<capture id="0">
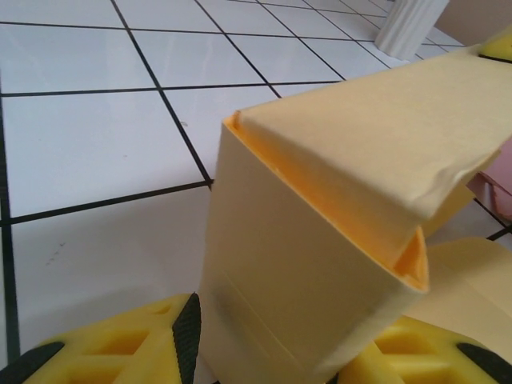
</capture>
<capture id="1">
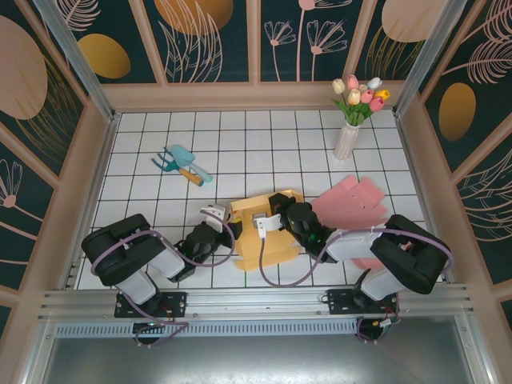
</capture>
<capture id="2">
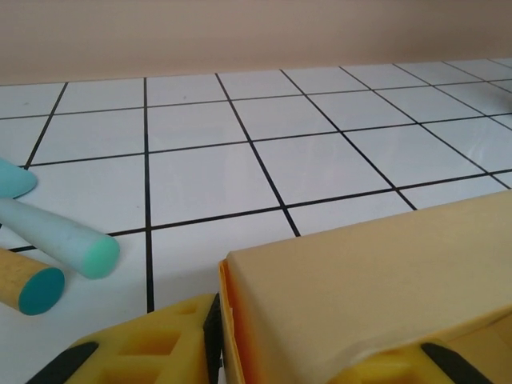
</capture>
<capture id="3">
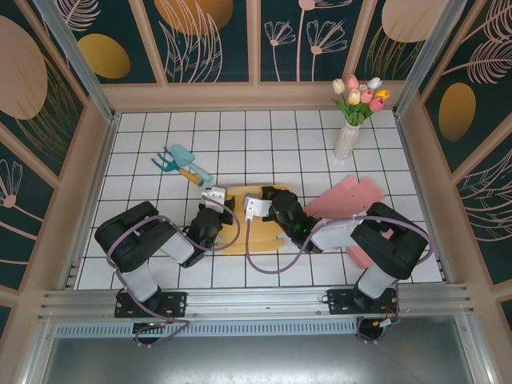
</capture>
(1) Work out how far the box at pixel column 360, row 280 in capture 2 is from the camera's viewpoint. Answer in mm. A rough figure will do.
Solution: 76
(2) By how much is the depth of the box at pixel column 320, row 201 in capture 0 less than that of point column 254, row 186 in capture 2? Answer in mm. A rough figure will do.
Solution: 209
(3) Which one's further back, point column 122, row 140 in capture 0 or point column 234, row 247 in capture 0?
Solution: point column 122, row 140 in capture 0
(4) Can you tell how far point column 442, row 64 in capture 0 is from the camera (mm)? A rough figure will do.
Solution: 98
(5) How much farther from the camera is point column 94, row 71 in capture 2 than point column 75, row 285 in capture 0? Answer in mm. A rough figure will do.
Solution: 314
